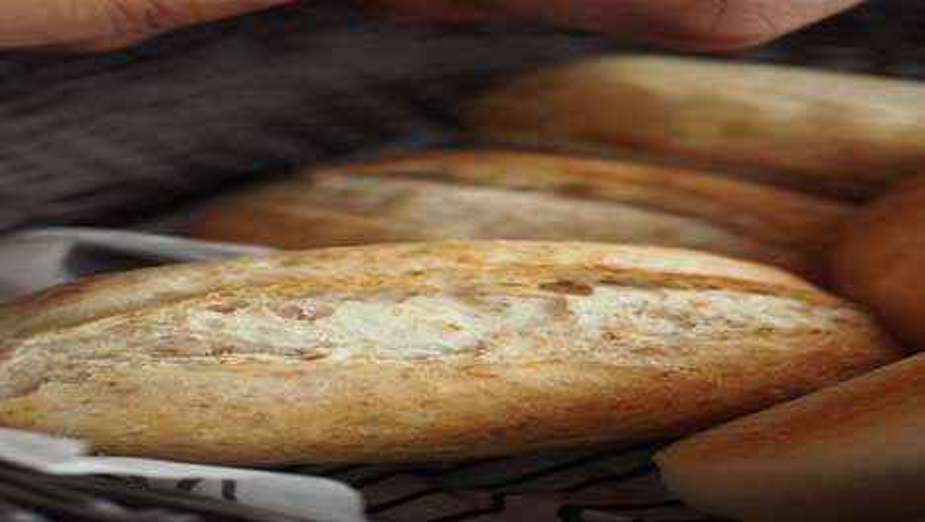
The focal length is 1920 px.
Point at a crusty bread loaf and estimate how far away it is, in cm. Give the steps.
Pixel: (534, 210)
Opposite edges: (208, 210), (842, 216)
Size in pixels = √((842 − 208)² + (216 − 210)²) = 634 px
True size ≈ 16.0 cm
Distance = focal length × true size / size in pixels = 1920 × 16.0 / 634 = 48.5 cm
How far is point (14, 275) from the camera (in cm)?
46.6
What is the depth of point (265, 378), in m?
0.394
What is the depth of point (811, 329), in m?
0.424
